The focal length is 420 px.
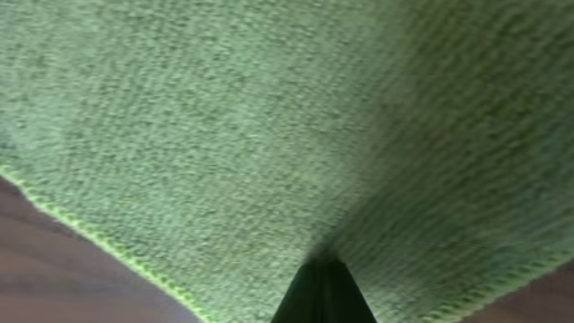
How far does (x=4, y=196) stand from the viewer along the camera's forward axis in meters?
0.12

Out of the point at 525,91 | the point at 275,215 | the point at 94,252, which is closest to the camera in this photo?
the point at 525,91

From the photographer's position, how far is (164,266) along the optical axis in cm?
10.7

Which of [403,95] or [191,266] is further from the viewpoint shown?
[191,266]

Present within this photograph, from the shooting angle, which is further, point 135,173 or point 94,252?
point 94,252

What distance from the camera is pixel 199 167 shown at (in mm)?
94

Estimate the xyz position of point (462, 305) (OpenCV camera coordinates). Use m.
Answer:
(0.038, 0.031, 0.090)

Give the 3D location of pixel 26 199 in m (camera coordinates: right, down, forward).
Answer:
(-0.069, 0.010, 0.117)

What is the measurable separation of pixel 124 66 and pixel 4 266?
8.2cm

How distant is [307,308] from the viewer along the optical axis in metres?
0.07

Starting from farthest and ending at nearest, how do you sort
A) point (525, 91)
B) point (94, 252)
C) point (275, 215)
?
point (94, 252), point (275, 215), point (525, 91)

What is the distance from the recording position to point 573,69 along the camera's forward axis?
67mm

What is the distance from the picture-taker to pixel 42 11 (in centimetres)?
8.9

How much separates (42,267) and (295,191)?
0.08 meters

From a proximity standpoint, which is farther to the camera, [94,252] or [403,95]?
[94,252]

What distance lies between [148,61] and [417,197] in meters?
0.06

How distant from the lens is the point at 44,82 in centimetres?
9.5

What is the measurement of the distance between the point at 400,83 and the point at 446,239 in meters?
0.03

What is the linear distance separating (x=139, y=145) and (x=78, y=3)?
31mm

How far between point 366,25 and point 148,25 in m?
0.04

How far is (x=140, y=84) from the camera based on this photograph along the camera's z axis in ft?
0.29

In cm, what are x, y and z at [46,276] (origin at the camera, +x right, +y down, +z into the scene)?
(-7.0, 3.3, 12.9)

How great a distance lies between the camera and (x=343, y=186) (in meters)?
0.09
